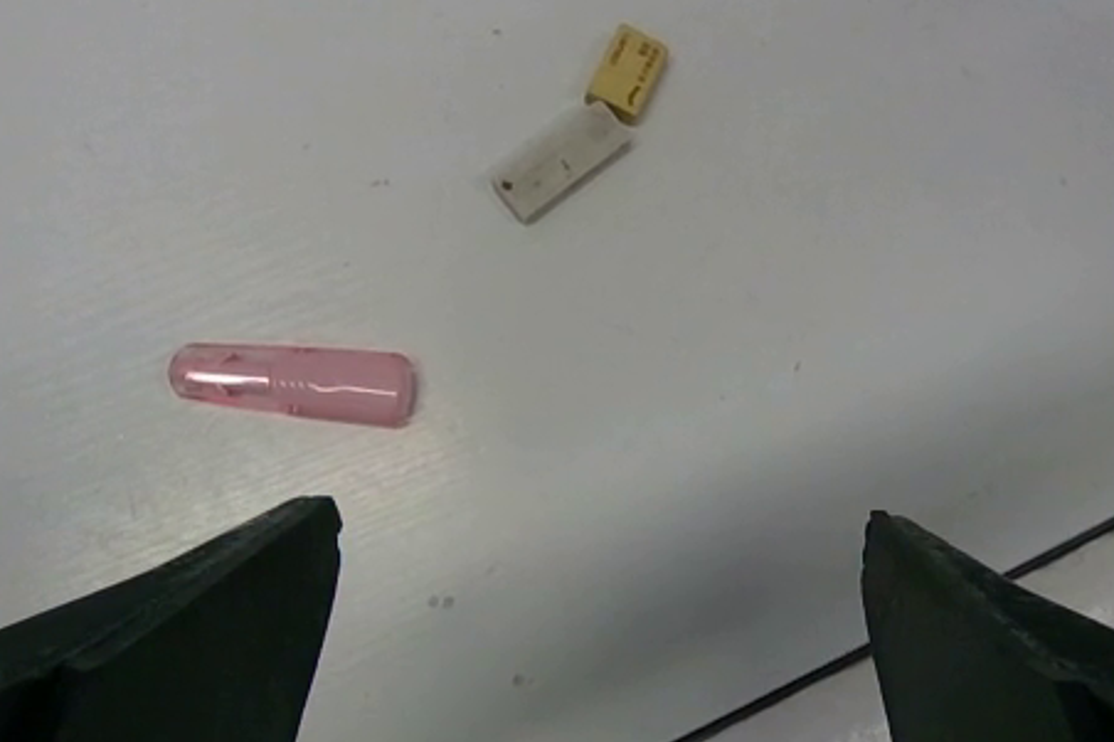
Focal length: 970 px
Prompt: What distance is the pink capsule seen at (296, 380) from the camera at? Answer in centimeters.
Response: The pink capsule seen at (296, 380) appears at a camera distance of 34.8 centimeters.

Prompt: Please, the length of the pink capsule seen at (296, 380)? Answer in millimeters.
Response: The maximum extent of the pink capsule seen at (296, 380) is roughly 86 millimeters.

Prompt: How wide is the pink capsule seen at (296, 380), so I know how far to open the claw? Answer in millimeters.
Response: To grasp the pink capsule seen at (296, 380), the gripper must open about 24 millimeters.

